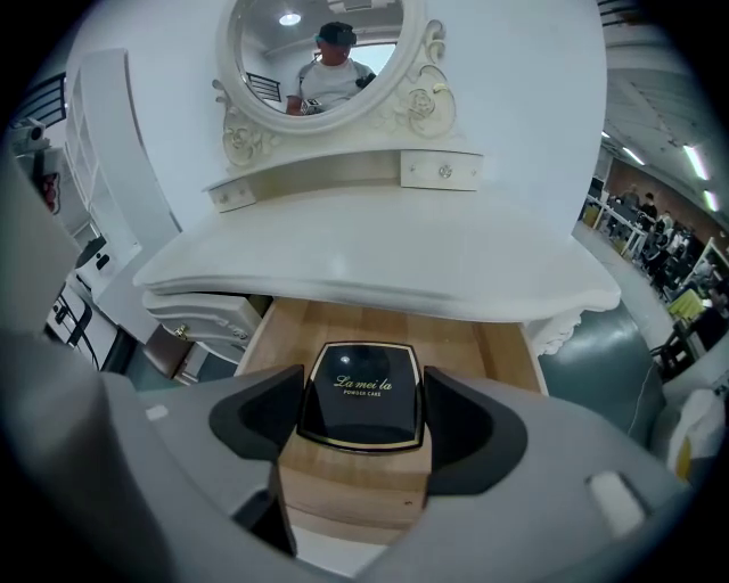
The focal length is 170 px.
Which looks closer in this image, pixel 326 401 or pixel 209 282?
pixel 326 401

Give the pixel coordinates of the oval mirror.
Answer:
(319, 52)

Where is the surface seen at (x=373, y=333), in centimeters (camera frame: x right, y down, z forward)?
(1.2, 6.9, 26.3)

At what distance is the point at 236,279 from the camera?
0.18 metres

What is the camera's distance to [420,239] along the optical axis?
0.620 feet

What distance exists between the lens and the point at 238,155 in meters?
0.38

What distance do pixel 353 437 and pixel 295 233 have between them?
0.24 metres

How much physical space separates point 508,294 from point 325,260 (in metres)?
0.18

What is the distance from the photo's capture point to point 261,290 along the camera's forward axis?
166mm

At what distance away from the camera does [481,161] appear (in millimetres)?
268

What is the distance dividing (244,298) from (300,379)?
0.550ft

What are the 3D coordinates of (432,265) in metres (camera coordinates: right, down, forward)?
(0.064, -0.022, 0.156)

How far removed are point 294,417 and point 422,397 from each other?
0.222 feet

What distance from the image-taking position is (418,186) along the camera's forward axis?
327 millimetres

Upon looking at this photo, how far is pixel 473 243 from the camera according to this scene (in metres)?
0.18

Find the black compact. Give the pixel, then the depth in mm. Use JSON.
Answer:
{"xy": [360, 400], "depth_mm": 77}

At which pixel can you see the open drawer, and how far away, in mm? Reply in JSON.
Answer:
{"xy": [343, 326], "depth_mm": 275}

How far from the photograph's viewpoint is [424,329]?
0.848 feet

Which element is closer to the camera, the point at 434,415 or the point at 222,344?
the point at 434,415

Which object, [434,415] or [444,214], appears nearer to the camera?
[434,415]
